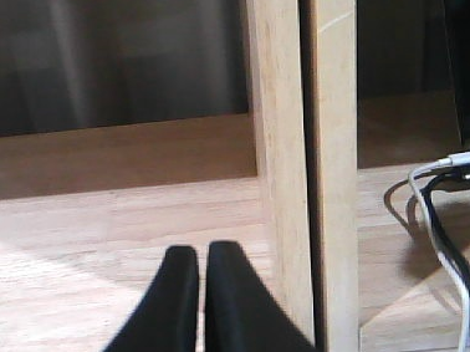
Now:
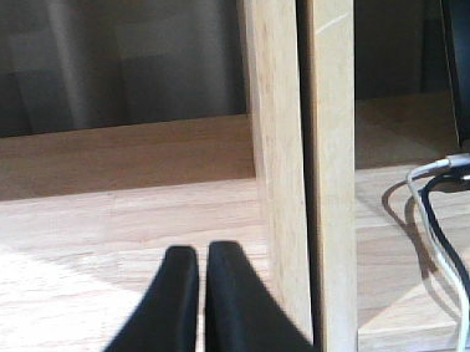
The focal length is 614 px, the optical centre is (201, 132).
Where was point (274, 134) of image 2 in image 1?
[276, 133]
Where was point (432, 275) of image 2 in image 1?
[433, 274]
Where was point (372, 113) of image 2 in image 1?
[374, 112]
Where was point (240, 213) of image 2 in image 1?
[242, 212]
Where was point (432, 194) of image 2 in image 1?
[433, 193]
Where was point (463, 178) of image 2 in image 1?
[464, 177]
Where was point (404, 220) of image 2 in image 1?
[406, 219]
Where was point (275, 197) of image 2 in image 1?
[277, 195]
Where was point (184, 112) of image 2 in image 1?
[186, 111]
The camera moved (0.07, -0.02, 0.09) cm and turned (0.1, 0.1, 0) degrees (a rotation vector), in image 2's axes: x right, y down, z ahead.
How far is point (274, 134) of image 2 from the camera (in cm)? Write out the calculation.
Same point in image 1: (276, 133)
Lens distortion: small
With the camera's turn undone = (276, 133) rotated by (-0.1, -0.1, 0) degrees = (275, 134)
Disparity in x = 275 - 274 = 1 px, too small to triangulate
Depth by eye: about 27.4 cm
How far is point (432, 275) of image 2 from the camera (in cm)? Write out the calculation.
Same point in image 1: (433, 274)
Lens distortion: small
With the camera's turn undone = (433, 274) rotated by (-0.1, -0.1, 0) degrees = (432, 275)
Disparity in x = 432 - 432 = 0 px, too small to triangulate
Depth by eye: about 36.3 cm
